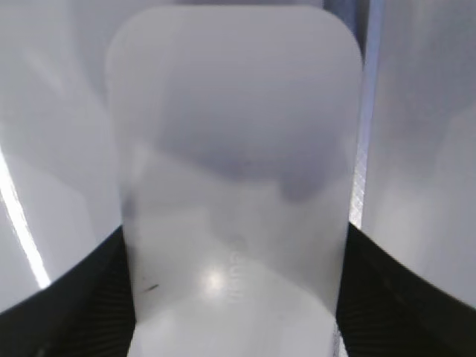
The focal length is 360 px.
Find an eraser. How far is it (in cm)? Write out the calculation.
Position in the image: (234, 164)
Opposite edges: (120, 181), (351, 181)
Size in the image = 351 - 120 = 231 px
Real size ≈ 5.9 cm
Depth = focal length · real size / size in the image = 360 · 5.9 / 231 = 9.2 cm
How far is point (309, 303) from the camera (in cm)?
10.6
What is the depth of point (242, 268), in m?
0.101
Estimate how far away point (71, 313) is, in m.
0.070
